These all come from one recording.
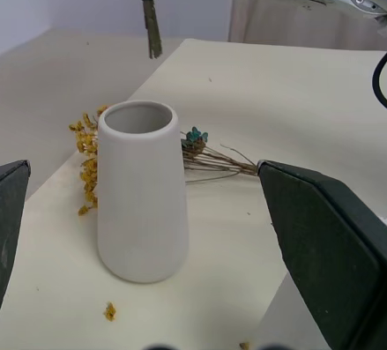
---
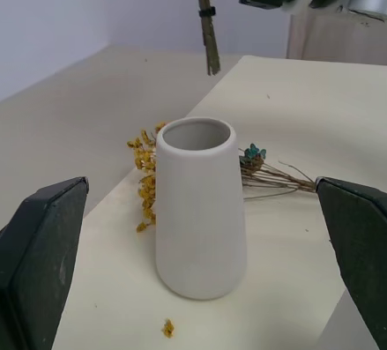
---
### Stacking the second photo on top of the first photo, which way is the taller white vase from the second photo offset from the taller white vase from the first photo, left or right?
right

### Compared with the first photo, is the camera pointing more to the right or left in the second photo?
left

